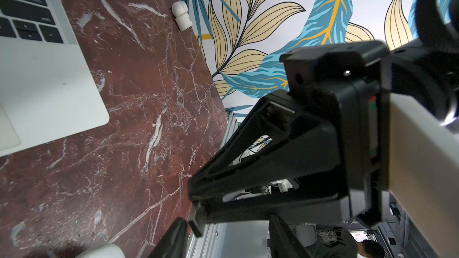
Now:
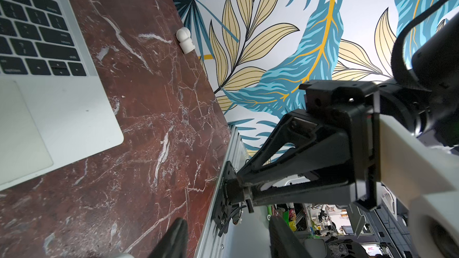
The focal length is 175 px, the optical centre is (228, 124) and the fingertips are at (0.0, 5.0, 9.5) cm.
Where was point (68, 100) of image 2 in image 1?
[40, 70]
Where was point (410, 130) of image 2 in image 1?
[438, 116]
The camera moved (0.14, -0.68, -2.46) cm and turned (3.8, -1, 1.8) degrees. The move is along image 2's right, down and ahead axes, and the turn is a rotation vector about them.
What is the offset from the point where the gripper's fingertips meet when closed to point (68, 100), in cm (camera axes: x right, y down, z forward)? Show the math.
Match in image 1: (40, 70)
Lens distortion: small
With the camera's turn undone = (40, 70) rotated by (-3.8, 1, -1.8) degrees = (48, 89)
Shift in x = 48 - 68 = -20 px
Pixels from centre = 48 - 228 = -180 px
Depth = (focal length · move right - pixels from centre · move ahead) / shift = (175 · 0.14 - (-180) · (-2.46)) / (-20) = (24.5 - 442.8) / (-20) = -418.3 / (-20) = 20.9 cm
Right of the camera ≈ -19.0 cm
Down from the camera ≈ -2.7 cm
From the fingertips = (right, down, depth) - fingertips = (-19.0, -2.7, 20.9) - (0.0, 5.0, 9.5) = (-19.0, -7.7, 11.4) cm
Would the fingertips close on that exact spot? no
